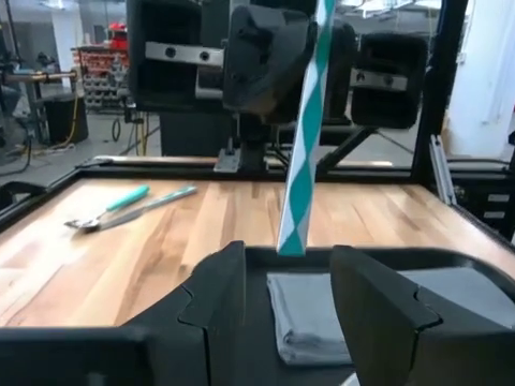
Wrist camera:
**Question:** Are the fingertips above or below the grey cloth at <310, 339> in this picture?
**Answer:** Above.

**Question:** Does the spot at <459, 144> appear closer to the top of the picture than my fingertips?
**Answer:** Yes.

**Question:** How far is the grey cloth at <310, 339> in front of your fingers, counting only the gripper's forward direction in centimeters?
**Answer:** 15.6 cm.

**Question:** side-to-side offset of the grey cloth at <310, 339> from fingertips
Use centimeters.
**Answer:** Right by 3.8 cm.

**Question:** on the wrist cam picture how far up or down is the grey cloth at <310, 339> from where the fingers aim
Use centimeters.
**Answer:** Down by 17.6 cm.

